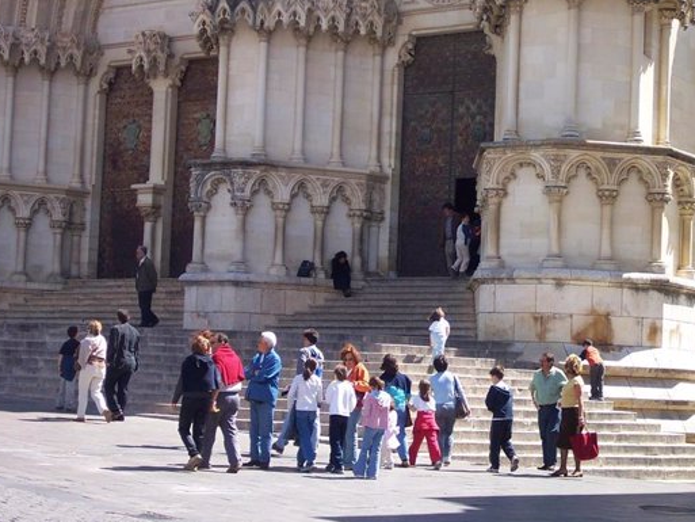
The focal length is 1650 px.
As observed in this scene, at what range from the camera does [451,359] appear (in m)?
24.7

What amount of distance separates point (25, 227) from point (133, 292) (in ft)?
10.9

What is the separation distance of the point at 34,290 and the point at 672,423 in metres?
16.0

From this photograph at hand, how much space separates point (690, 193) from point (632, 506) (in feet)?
36.1

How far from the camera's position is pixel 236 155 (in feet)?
102

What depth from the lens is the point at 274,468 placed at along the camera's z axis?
19483 mm

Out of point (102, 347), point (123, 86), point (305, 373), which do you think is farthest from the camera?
point (123, 86)

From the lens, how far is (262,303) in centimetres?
3070

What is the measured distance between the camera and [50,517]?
528 inches

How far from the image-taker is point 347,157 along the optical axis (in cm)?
3204

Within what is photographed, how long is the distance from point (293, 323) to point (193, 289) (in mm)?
2171

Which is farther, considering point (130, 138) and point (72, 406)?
point (130, 138)

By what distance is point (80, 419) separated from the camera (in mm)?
23927

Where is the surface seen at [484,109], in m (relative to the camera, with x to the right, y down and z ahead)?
(2.64, -2.92, 31.63)

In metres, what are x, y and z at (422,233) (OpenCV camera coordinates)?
(1.46, -0.53, 32.16)

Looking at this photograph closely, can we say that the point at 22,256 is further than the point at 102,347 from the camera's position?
Yes

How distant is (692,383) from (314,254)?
25.7ft

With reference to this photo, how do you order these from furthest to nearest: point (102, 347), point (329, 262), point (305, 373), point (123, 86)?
point (123, 86)
point (329, 262)
point (102, 347)
point (305, 373)

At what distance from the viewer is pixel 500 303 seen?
87.6ft

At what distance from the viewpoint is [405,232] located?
106 ft

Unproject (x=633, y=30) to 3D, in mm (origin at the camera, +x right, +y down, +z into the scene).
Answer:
(4715, -3800, 27033)

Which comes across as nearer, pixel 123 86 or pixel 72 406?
pixel 72 406

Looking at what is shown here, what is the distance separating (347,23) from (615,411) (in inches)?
404
